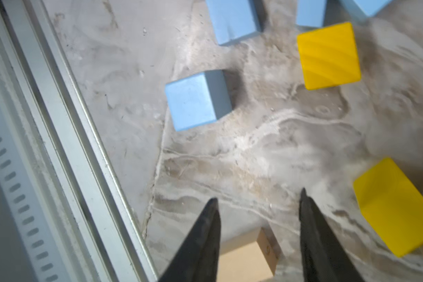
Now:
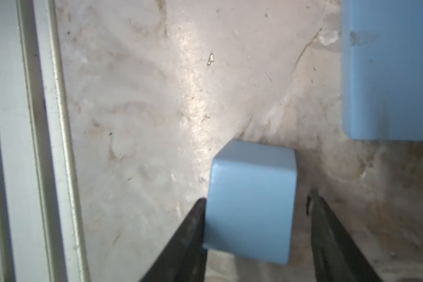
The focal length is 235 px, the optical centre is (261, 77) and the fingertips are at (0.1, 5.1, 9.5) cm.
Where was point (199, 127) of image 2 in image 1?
[150, 73]
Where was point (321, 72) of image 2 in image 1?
[205, 15]
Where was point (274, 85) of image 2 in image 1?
[182, 33]
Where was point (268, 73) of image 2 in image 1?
[177, 27]
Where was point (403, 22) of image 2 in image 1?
out of view
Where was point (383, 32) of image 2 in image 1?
out of view
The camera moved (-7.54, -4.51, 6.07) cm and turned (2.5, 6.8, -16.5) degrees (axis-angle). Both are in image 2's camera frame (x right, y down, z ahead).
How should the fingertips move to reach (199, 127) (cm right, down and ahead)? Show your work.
In image 1: (150, 73)
Lens distortion: small
Without the rotation = (150, 73) rotated by (-2.5, -6.8, 16.5) degrees = (119, 46)
Shift in y = 46 - 127 = -81 px
Pixels from centre = 46 - 77 = -31 px
Depth = (focal length × move down - pixels from centre × move ahead) / shift = (235 × (-4.51) - (-31) × 6.07) / (-81) = (-1059.85 - (-188.17)) / (-81) = -871.68 / (-81) = 10.8 cm
Right of the camera = (x - centre x) × depth / focal length = (199 - 261) × 10.8 / 235 = -2.8 cm
Down from the camera = (y - centre y) × depth / focal length = (127 - 77) × 10.8 / 235 = 2.3 cm
From the fingertips = (right, down, depth) - fingertips = (-2.8, 2.3, 10.8) - (0.1, 5.1, 9.5) = (-2.9, -2.8, 1.3) cm
Between the fingers? no
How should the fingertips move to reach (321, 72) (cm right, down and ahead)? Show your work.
In image 1: (205, 15)
Lens distortion: small
Without the rotation = (205, 15) rotated by (-2.5, -6.8, 16.5) degrees = (195, 6)
Shift in x = 195 - 321 = -126 px
Pixels from centre = 195 - 261 = -66 px
Depth = (focal length × move right - pixels from centre × move ahead) / shift = (235 × (-7.54) - (-66) × 6.07) / (-126) = (-1771.9 - (-400.62)) / (-126) = -1371.28 / (-126) = 10.9 cm
Right of the camera = (x - centre x) × depth / focal length = (321 - 261) × 10.9 / 235 = 2.8 cm
Down from the camera = (y - centre y) × depth / focal length = (72 - 77) × 10.9 / 235 = -0.2 cm
From the fingertips = (right, down, depth) - fingertips = (2.8, -0.2, 10.9) - (0.1, 5.1, 9.5) = (2.7, -5.3, 1.4) cm
Between the fingers? no
